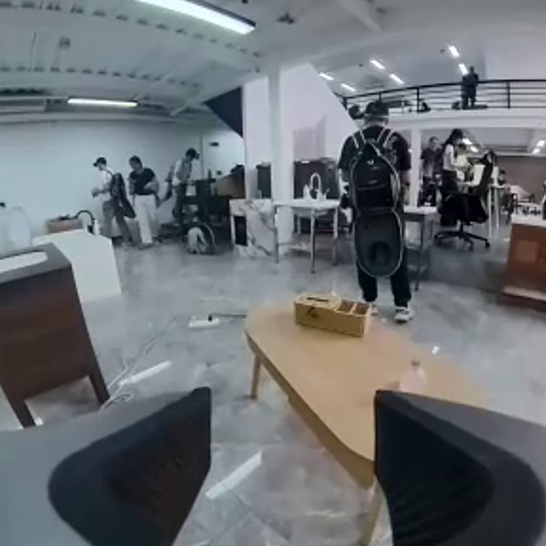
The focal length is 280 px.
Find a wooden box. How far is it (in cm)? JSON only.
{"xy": [334, 313], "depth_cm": 111.4}
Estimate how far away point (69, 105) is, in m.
4.17
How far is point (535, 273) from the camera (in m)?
2.05
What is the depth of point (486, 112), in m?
6.27
